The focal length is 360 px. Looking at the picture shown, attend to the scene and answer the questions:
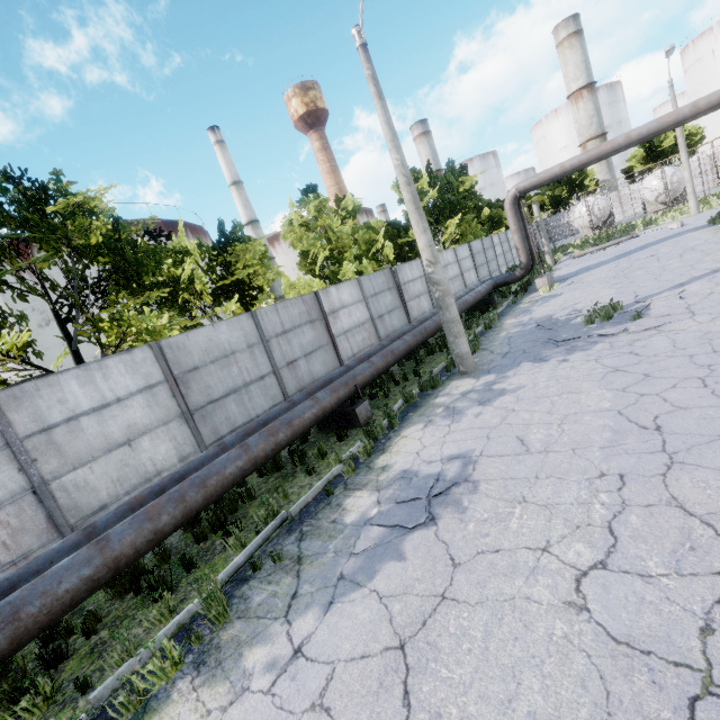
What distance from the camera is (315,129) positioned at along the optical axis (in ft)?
227

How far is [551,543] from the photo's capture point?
12.3 feet

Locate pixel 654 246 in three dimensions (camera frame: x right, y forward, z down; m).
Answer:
(15.22, 18.62, -5.85)

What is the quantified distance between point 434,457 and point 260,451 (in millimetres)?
3170

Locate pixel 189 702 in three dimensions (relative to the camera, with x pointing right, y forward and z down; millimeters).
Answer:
(-1668, 3523, 3353)

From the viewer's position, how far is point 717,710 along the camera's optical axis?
2.20 m

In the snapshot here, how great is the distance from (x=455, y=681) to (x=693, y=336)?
309 inches

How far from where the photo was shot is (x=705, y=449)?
4227 mm

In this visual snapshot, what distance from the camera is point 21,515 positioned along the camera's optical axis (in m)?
6.29

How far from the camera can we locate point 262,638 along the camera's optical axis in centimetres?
394

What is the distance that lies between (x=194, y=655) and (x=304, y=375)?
27.0 ft

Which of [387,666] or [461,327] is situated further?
[461,327]

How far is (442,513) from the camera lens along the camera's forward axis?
190 inches

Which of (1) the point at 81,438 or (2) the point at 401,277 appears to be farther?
(2) the point at 401,277

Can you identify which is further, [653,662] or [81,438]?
[81,438]

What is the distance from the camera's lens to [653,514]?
3.65m

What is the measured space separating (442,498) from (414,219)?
698 centimetres

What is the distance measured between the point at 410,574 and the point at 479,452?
2509 millimetres

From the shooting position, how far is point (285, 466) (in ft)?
27.5

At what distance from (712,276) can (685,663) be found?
12126mm

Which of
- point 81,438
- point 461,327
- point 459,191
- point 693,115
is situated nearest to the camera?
point 81,438

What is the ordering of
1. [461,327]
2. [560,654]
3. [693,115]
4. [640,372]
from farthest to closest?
1. [693,115]
2. [461,327]
3. [640,372]
4. [560,654]

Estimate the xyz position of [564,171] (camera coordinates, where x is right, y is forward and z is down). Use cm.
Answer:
(923, 1627, -851)
